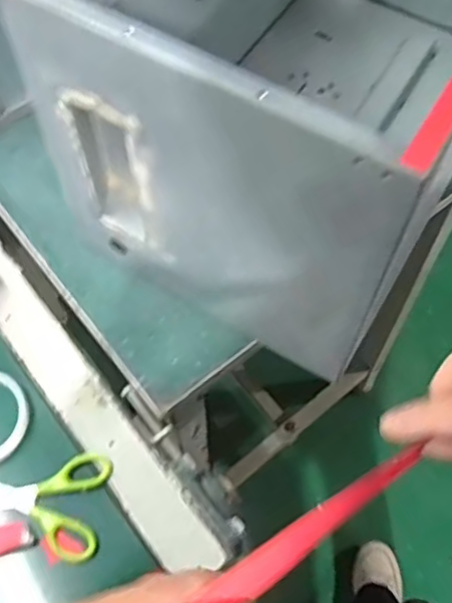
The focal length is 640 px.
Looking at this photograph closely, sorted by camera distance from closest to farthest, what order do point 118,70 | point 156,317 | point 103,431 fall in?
point 118,70
point 103,431
point 156,317

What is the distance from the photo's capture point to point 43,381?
24.01 inches

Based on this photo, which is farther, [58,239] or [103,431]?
[58,239]

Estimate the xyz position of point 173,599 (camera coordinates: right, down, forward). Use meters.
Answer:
(-0.020, 0.118, 0.263)

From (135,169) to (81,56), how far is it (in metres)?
0.102

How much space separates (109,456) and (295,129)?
13.44 inches

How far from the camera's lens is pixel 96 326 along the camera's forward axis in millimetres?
643

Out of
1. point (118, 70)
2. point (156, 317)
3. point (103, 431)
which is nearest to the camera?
point (118, 70)

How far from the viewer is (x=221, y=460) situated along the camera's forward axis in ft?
4.355

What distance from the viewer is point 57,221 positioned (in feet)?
2.261

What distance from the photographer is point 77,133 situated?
19.90 inches

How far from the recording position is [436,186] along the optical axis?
0.709 metres

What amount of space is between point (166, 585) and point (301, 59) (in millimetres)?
707

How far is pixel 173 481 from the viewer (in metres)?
0.561

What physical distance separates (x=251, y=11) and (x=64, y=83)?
0.403 m

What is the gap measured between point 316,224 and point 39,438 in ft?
1.095

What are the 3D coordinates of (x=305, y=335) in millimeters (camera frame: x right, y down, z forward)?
(70, 29, 562)

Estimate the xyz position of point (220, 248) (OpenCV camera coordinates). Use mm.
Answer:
(-3, -44, 527)

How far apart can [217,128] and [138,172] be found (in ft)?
0.379

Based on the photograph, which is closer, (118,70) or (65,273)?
(118,70)

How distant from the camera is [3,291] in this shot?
646mm

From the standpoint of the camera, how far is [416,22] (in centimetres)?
82.8
